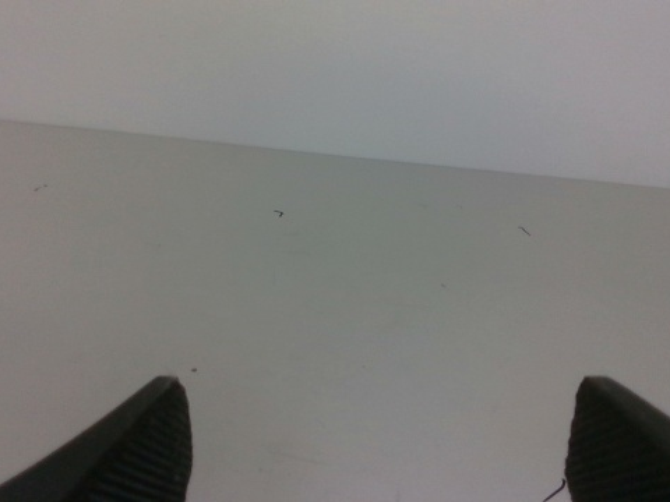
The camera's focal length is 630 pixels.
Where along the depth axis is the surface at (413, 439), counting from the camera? 33.6 centimeters
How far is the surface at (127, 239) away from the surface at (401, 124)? 28.8 centimeters
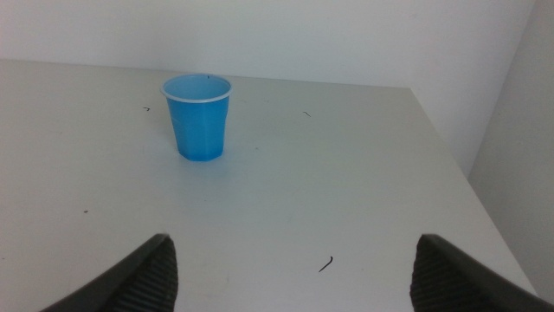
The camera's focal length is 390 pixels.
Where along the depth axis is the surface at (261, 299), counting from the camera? 28.3 centimeters
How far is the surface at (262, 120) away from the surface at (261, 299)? 27.4 centimeters
